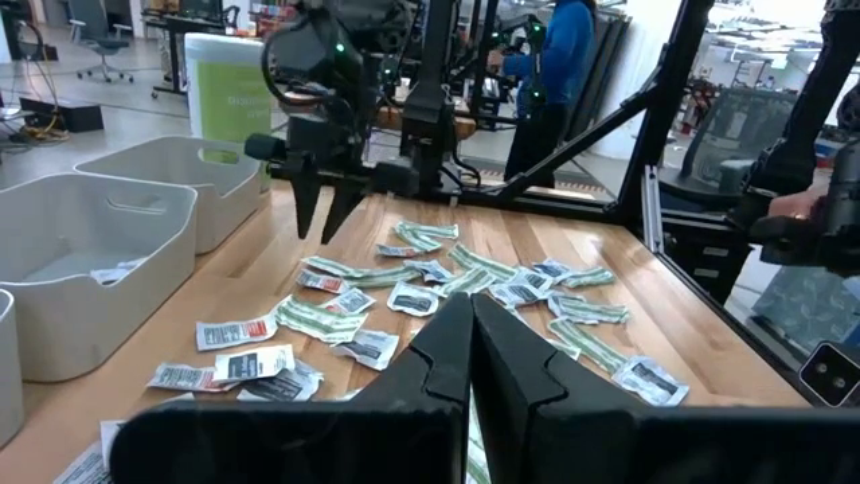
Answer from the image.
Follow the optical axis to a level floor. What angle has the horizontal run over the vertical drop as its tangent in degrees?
65°

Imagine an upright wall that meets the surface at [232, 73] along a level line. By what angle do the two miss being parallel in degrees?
3°

